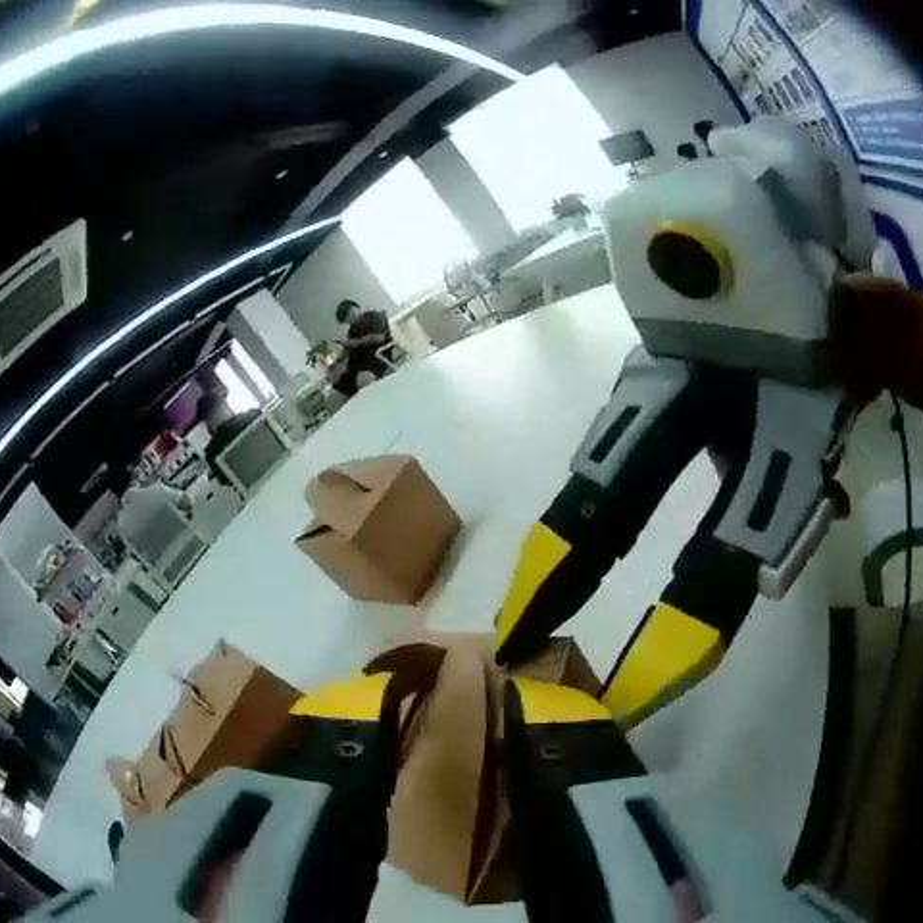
Prompt: Estimate the paper box seen at (383,527)'s real width, not how big it looks in the image. Round it.
Response: 5 inches.

Prompt: How far does the camera sit from the paper box seen at (383,527)? Round it.
Response: 12 inches.

